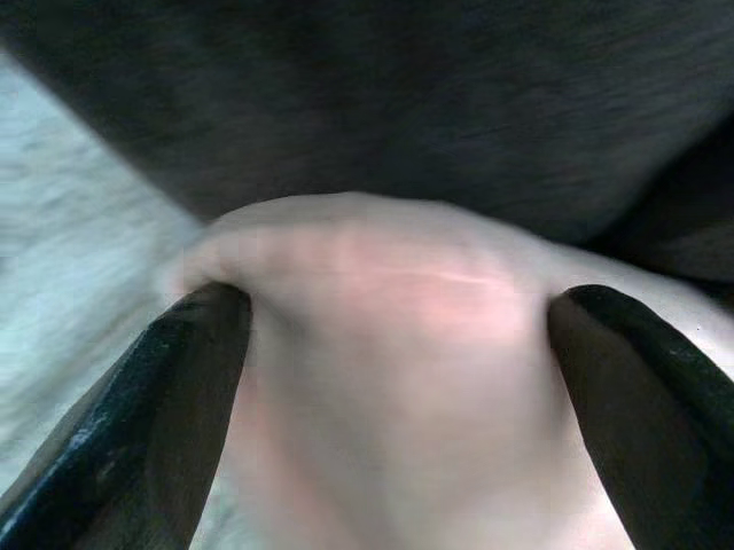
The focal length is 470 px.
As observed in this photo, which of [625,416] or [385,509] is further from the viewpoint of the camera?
[385,509]

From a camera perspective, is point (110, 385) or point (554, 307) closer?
point (110, 385)

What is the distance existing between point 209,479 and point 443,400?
0.150 feet

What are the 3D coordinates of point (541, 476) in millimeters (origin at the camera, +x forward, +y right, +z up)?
(97, 37, -43)

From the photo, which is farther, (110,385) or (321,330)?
(321,330)

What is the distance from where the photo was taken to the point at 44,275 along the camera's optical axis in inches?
16.81

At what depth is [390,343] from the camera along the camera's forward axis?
88 mm

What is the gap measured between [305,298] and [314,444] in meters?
0.037

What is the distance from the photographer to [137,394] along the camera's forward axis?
6.0 cm

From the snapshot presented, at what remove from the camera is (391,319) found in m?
0.086

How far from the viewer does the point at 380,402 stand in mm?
93

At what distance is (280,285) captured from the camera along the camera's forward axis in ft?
0.293

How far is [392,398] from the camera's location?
9.2 cm

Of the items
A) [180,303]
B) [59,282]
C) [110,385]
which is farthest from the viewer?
[59,282]

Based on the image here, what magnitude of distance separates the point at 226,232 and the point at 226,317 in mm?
19

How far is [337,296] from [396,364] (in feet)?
0.058

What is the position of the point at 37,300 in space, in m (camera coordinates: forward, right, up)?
(0.418, -0.298, -0.029)

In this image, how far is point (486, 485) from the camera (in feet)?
0.320

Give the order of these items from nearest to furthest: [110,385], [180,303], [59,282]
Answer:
[110,385] → [180,303] → [59,282]

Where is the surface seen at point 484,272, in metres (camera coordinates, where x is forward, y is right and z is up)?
(0.089, 0.022, 0.000)

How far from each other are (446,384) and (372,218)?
0.036 m

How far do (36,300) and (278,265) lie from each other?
1.427 feet

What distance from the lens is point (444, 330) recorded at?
87 mm
